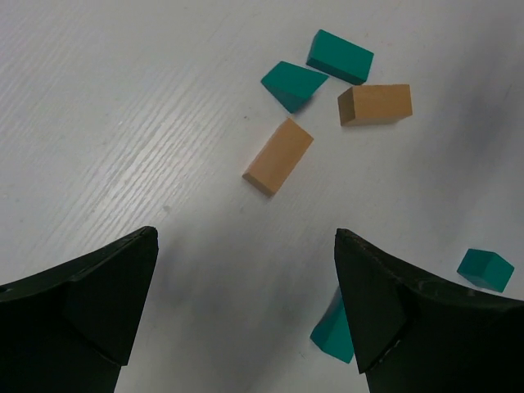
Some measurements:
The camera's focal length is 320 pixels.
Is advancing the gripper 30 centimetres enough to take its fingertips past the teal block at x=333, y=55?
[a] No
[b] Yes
b

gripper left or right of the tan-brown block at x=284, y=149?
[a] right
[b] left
b

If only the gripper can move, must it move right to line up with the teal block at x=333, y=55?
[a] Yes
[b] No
a

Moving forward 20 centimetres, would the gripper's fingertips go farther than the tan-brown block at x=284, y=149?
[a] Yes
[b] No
a

